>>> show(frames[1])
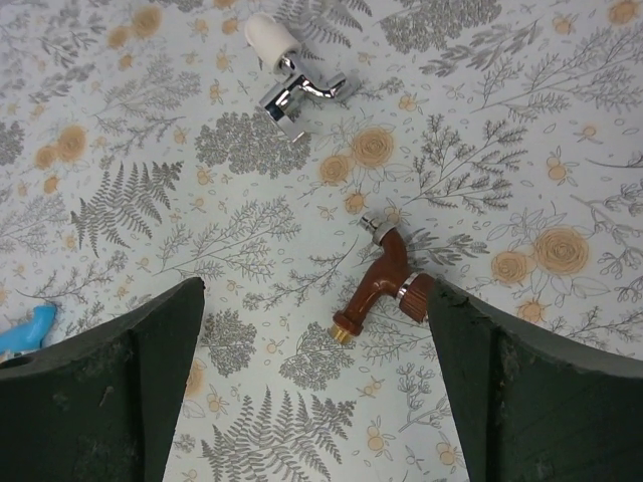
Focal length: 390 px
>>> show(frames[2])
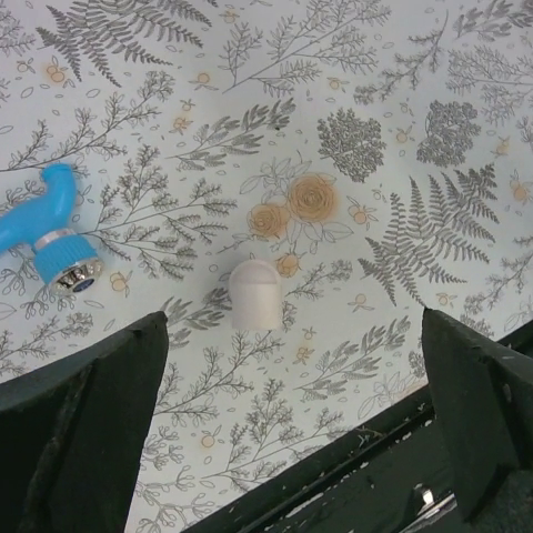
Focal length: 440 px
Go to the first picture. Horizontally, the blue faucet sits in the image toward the left.
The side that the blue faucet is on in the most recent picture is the left.
